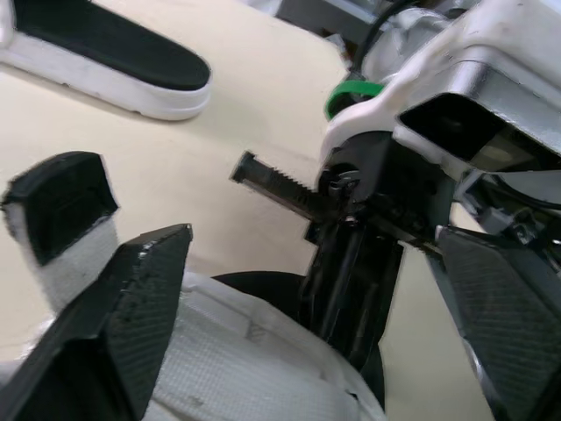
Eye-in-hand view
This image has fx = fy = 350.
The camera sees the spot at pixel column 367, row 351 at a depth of 12.5 cm.
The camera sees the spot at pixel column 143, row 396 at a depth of 6.7 cm.
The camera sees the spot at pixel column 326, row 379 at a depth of 11.6 cm.
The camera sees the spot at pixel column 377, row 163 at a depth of 12.7 cm.
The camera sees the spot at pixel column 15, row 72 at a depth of 19.9 cm.
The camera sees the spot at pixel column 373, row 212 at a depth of 12.4 cm.
